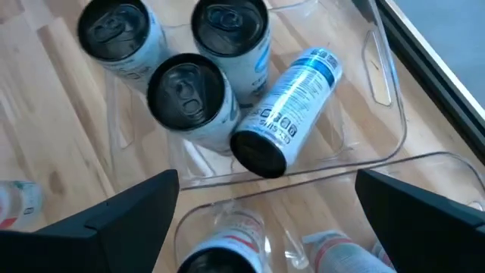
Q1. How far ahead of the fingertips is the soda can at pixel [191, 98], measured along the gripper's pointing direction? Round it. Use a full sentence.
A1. The along-axis distance from the fingertips to the soda can at pixel [191, 98] works out to 6 centimeters.

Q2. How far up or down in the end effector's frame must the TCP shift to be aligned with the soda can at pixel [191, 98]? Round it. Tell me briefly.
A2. The gripper should go 2 centimeters up.

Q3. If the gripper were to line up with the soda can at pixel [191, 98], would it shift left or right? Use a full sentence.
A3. The soda can at pixel [191, 98] lies to the gripper's left.

